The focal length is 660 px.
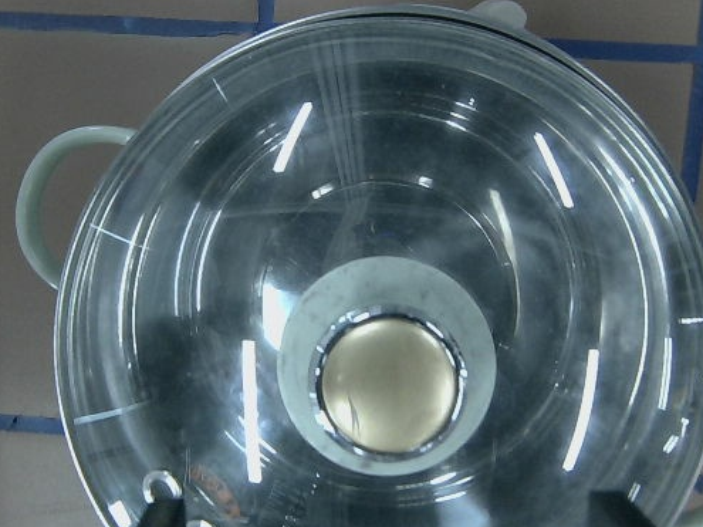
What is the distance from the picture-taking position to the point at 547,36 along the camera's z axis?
0.365 m

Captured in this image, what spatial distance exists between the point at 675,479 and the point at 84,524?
33.1 cm

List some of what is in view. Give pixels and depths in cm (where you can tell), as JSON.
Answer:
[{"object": "knob", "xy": [387, 381], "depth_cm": 18.4}, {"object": "lid", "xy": [544, 215]}]

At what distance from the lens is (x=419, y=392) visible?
0.605ft

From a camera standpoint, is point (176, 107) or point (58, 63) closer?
point (176, 107)

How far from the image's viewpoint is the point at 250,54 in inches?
9.20

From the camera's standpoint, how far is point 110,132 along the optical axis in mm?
257

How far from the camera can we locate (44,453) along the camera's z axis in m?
0.395

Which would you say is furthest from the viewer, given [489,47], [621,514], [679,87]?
[679,87]

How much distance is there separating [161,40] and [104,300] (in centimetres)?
18.7

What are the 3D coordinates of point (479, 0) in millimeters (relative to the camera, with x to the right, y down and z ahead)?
(70, -144, 365)

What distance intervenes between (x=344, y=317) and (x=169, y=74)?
0.803 ft

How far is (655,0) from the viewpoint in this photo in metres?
0.362

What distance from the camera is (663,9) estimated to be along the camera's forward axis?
36.2cm

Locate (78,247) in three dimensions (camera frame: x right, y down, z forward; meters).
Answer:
(-0.102, -0.006, 0.246)

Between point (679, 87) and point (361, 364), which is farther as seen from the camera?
point (679, 87)

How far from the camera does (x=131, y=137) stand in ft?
0.844

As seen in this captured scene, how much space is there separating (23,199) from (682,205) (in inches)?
9.69
